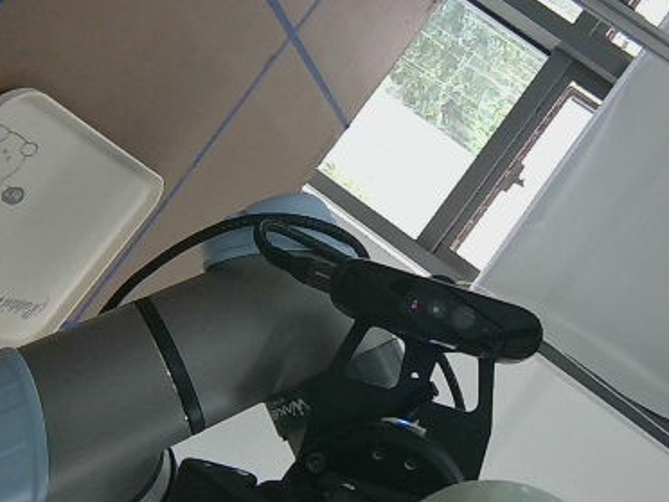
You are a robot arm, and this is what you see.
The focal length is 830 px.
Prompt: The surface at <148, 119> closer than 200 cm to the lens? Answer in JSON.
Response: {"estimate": true}

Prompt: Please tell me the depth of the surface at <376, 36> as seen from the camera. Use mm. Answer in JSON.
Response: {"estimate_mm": 1160}

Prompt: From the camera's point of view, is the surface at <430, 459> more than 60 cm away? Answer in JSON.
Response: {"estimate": false}

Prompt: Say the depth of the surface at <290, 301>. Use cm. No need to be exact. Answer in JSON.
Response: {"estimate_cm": 43}

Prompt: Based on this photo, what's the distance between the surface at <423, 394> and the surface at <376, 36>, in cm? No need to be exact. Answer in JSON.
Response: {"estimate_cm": 89}

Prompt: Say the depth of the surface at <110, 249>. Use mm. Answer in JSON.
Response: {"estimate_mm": 889}

